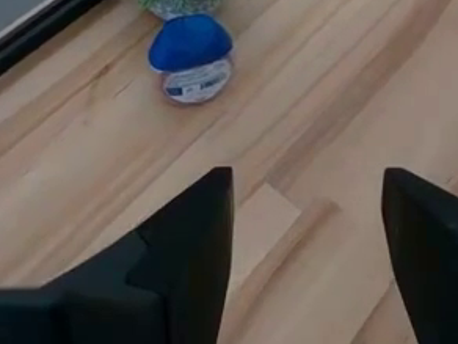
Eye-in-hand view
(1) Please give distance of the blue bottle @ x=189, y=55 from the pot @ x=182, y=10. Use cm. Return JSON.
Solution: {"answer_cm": 6.3}
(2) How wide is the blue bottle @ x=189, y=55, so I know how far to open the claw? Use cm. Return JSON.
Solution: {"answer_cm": 6.6}
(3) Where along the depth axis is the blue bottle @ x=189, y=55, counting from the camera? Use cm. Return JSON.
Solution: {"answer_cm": 40.8}
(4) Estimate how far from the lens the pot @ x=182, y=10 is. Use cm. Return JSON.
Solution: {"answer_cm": 45.2}
